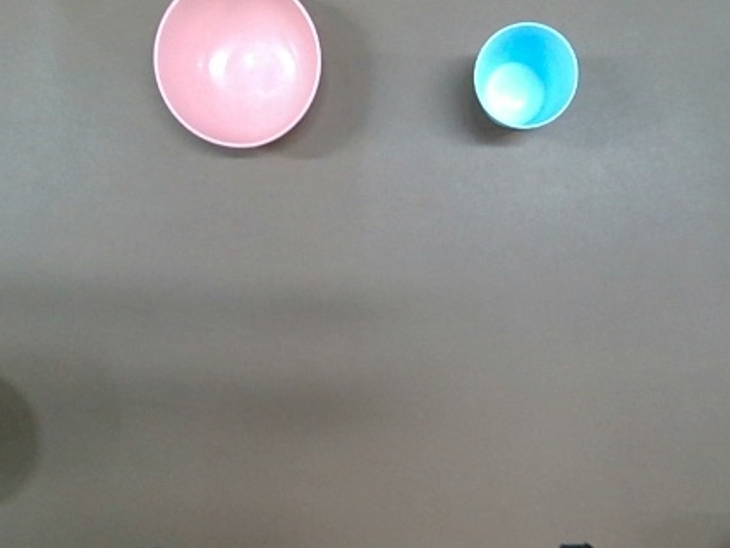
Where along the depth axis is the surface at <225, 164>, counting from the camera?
The depth of the surface at <225, 164> is 0.607 m.

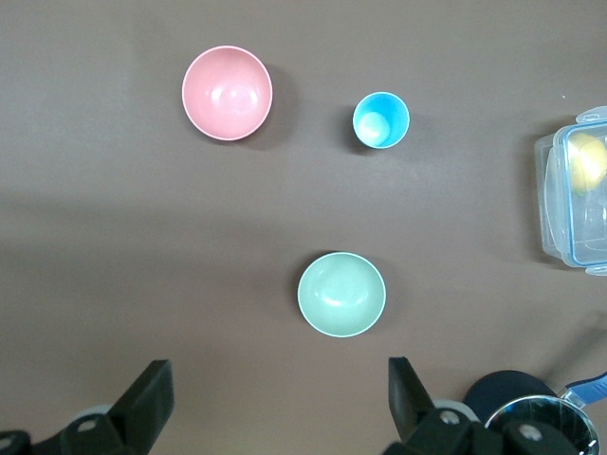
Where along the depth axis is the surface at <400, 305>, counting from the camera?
The depth of the surface at <400, 305> is 0.615 m.

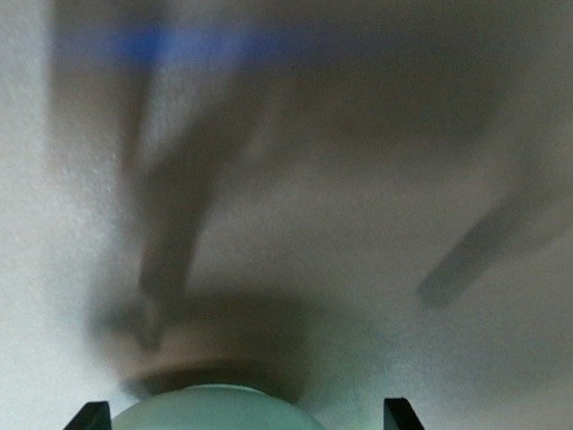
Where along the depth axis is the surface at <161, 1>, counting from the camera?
The depth of the surface at <161, 1> is 0.092 m.

